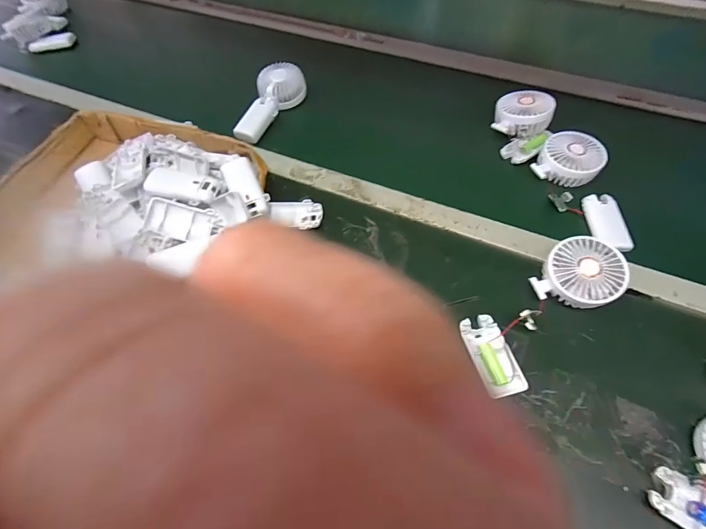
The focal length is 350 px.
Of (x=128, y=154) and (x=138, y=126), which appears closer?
(x=128, y=154)

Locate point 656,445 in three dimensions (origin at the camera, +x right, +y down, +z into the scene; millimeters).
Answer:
(318, 190, 371)

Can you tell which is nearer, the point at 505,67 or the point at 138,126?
the point at 138,126

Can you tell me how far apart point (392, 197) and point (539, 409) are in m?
0.340

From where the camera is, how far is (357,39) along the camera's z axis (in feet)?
2.537

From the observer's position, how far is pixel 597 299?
1.380ft

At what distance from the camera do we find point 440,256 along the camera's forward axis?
498 millimetres

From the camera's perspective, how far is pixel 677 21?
2.729 ft

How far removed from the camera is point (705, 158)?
0.619 meters

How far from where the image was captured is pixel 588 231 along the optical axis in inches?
20.18

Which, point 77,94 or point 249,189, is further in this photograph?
point 77,94

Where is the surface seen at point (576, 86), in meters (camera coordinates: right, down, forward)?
(0.423, -0.336, 0.669)

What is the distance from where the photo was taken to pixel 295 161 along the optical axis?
58.8 cm

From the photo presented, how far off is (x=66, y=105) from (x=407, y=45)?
0.713 metres

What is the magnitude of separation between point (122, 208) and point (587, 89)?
31.74 inches

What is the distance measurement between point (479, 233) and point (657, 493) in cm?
33.5

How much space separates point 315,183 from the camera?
57.2 cm

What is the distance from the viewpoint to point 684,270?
1.965 ft

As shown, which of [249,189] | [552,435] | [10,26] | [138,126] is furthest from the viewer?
[10,26]

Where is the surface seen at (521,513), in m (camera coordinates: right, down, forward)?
(0.169, 0.251, 0.356)

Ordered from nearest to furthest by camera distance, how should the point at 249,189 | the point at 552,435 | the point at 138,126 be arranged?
the point at 552,435 → the point at 249,189 → the point at 138,126

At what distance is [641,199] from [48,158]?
1.016m

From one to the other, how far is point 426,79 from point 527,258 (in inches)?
20.30
